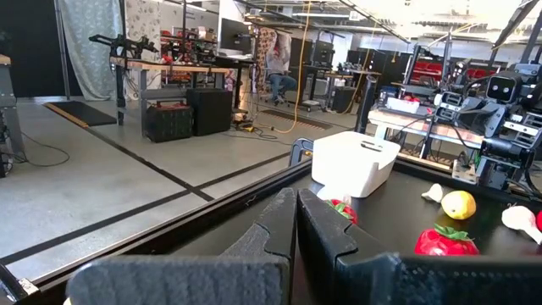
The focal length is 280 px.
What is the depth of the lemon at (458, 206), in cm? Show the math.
True size ≈ 5.1 cm
Endpoints: (458, 191), (458, 219)
Size in the image = 219 − 191 = 28 px
Distance = focal length × true size / size in the image = 280 × 5.1 / 28 = 51.0 cm
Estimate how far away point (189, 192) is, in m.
2.206
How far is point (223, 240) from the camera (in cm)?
37.2
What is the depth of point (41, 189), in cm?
197.8
